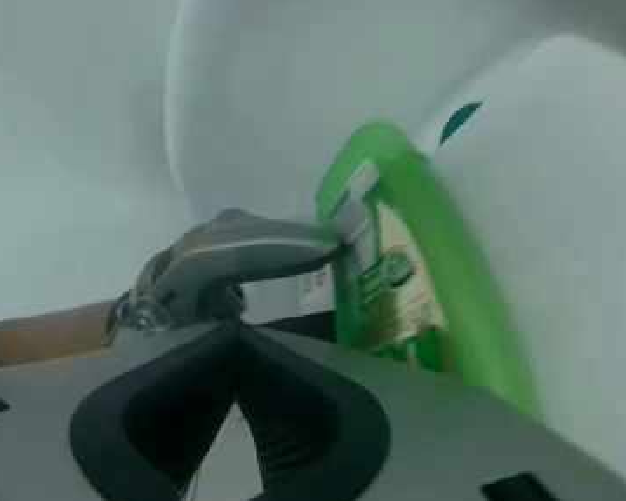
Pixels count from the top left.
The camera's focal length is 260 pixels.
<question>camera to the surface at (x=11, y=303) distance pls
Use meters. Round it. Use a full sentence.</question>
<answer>In camera coordinates, the surface at (x=11, y=303) has a depth of 0.44 m.</answer>
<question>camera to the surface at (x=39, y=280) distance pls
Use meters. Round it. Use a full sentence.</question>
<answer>In camera coordinates, the surface at (x=39, y=280) has a depth of 0.51 m.</answer>
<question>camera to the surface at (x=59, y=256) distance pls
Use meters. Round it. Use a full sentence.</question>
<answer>In camera coordinates, the surface at (x=59, y=256) has a depth of 0.56 m.</answer>
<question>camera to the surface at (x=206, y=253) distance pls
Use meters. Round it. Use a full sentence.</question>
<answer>In camera coordinates, the surface at (x=206, y=253) has a depth of 0.12 m.</answer>
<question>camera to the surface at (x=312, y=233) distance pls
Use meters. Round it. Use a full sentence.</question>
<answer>In camera coordinates, the surface at (x=312, y=233) has a depth of 0.13 m.</answer>
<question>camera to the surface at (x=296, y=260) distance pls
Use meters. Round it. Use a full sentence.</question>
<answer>In camera coordinates, the surface at (x=296, y=260) has a depth of 0.13 m.</answer>
